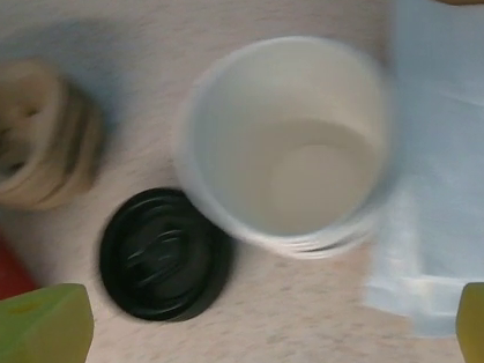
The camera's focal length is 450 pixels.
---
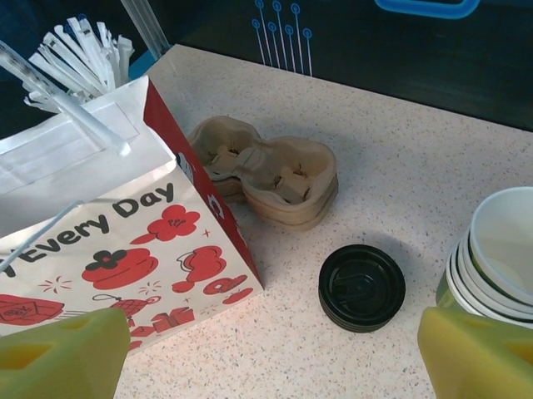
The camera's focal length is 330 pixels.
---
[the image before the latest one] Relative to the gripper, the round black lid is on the left.
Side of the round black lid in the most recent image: right.
